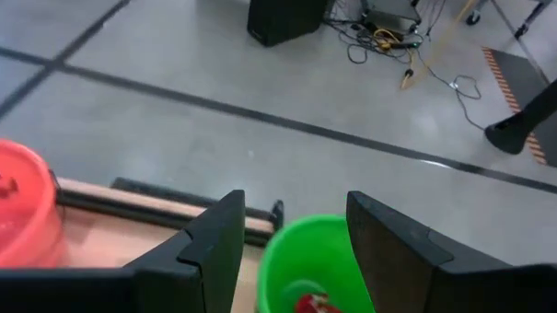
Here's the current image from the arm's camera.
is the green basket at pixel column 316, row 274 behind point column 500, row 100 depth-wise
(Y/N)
N
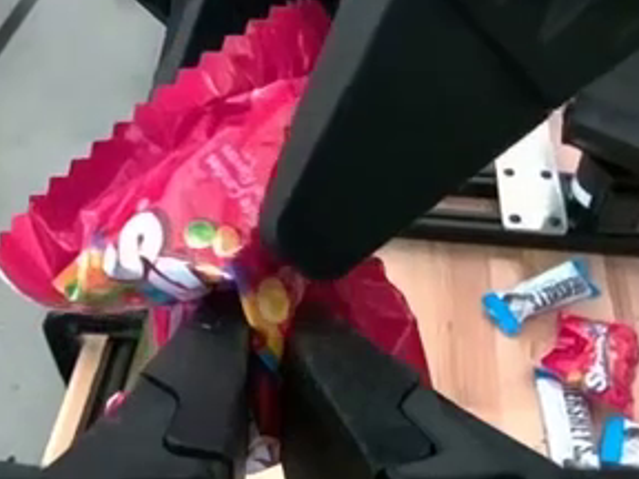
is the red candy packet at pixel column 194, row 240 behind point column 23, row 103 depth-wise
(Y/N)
N
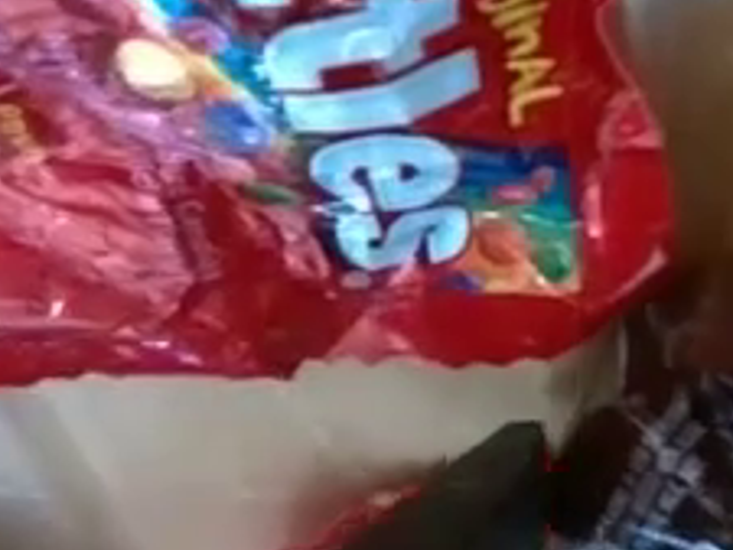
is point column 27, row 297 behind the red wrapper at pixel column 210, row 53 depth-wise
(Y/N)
Y
